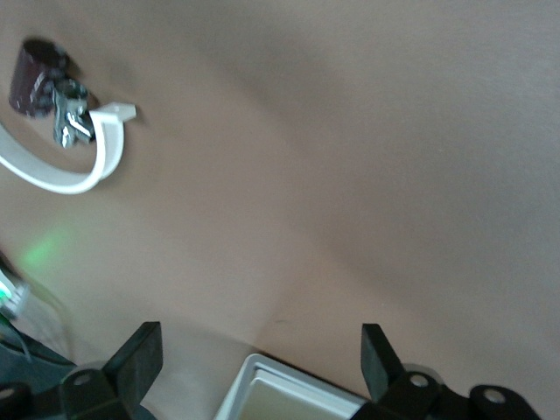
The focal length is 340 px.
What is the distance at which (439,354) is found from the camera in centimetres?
35.1

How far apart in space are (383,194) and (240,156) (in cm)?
11.7

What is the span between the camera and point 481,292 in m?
0.288

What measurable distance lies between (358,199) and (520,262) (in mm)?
134

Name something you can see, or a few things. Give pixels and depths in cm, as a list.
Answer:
- white curved bracket (109, 151): 28.6 cm

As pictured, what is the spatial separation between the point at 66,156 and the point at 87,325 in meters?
0.332

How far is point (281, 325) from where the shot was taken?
39.7 cm

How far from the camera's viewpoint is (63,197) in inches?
14.53

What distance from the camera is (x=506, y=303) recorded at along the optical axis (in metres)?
0.288

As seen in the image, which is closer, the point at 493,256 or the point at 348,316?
the point at 493,256

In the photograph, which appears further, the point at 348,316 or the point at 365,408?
the point at 348,316

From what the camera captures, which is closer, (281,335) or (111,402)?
(111,402)

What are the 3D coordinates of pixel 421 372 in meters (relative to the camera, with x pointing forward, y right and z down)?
(0.106, 0.044, 0.050)

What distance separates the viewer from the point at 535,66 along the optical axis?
18.7 centimetres

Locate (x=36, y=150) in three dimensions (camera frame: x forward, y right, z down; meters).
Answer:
(0.340, -0.249, -0.064)

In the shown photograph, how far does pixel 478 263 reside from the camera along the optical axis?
272 mm

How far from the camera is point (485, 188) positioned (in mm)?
235

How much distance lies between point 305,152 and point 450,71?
0.107 m
